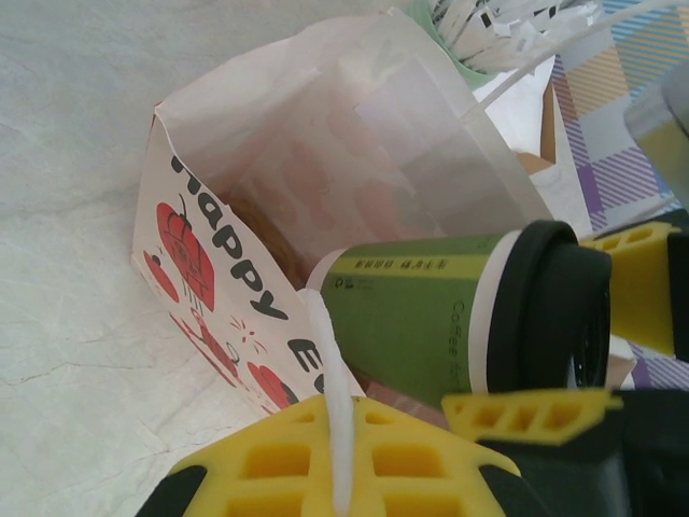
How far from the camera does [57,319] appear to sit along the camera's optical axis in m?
0.315

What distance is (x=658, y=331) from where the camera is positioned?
0.163 meters

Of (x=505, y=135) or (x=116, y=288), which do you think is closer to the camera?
(x=116, y=288)

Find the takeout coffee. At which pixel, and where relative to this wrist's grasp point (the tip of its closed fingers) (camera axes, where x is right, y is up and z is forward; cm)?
(425, 318), offset (3.1, 1.4, 6.2)

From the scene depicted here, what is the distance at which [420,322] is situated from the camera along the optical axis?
0.156m

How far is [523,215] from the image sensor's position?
20.3 centimetres

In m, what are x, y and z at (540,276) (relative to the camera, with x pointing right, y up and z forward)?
(0.068, -0.006, 0.141)

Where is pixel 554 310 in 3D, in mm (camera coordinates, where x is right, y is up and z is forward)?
(68, -16, 132)

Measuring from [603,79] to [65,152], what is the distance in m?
0.812

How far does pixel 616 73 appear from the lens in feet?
2.310

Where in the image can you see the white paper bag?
(231, 253)

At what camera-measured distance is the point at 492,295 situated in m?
0.138

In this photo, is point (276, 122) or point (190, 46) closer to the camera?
point (276, 122)

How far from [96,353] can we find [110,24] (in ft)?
0.955

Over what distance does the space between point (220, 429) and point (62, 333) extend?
0.475ft

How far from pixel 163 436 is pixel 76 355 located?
91 mm

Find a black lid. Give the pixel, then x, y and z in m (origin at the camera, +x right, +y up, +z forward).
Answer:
[551, 312], at (0.067, -0.017, 0.132)

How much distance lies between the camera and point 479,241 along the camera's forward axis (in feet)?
0.538

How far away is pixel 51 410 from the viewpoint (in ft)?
0.992

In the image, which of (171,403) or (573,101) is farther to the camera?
(573,101)
